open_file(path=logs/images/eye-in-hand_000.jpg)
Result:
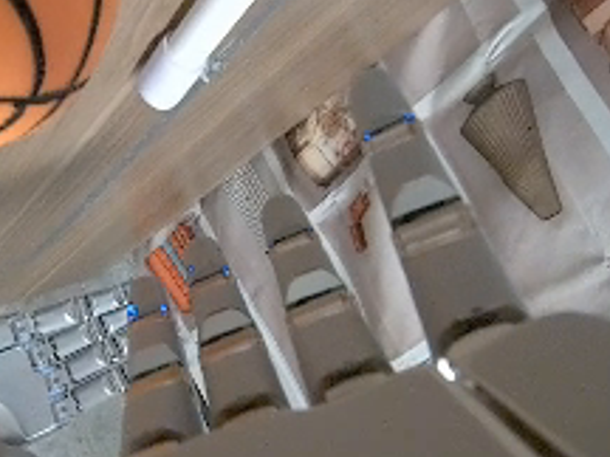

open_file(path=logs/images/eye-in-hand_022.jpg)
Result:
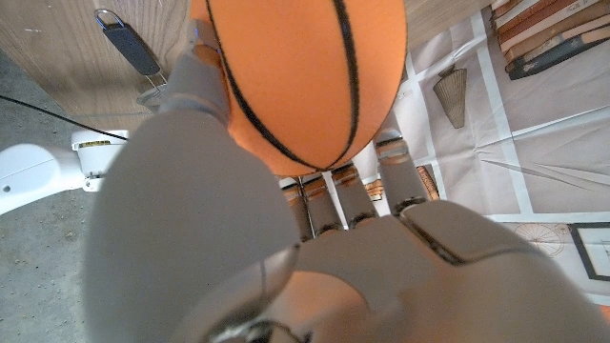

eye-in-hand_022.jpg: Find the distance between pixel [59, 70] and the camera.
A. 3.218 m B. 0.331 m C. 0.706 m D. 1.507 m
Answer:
B
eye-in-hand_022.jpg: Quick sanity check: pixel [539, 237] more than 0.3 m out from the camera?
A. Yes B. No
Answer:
A
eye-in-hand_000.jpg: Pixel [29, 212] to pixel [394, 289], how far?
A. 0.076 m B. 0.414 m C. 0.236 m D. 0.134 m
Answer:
B
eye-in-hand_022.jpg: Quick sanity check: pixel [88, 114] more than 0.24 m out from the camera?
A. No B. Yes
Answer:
B
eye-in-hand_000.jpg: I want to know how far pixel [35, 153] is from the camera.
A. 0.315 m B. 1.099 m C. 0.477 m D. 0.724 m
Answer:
C
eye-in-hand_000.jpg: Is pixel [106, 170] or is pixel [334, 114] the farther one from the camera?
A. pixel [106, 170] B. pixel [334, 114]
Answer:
B
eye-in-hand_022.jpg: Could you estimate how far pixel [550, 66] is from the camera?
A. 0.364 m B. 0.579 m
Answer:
A
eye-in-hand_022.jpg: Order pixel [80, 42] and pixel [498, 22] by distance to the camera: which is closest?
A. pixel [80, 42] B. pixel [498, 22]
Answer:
A
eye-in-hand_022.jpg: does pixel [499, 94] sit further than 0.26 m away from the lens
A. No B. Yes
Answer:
B
